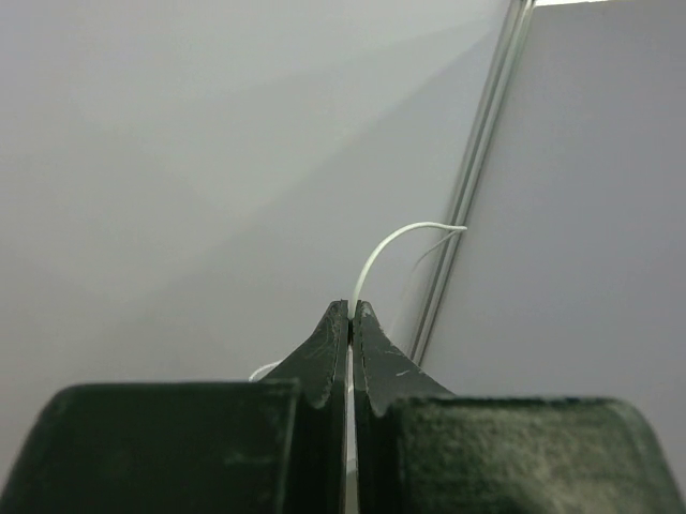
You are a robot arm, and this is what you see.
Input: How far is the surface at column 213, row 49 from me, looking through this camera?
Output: It's 46.0 centimetres away.
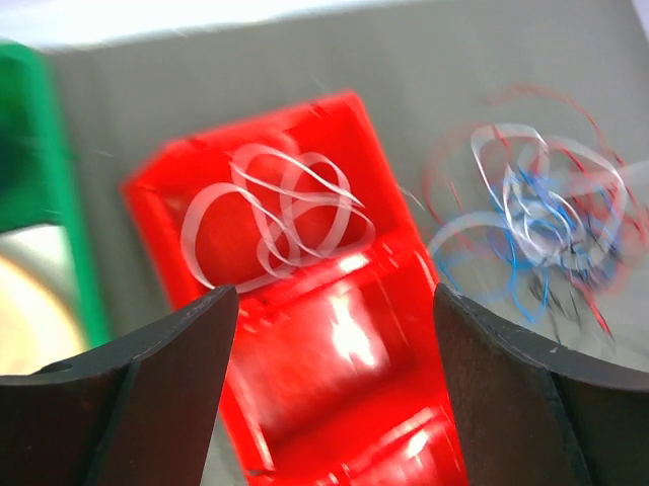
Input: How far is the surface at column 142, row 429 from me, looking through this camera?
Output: It's 7.8 centimetres away.
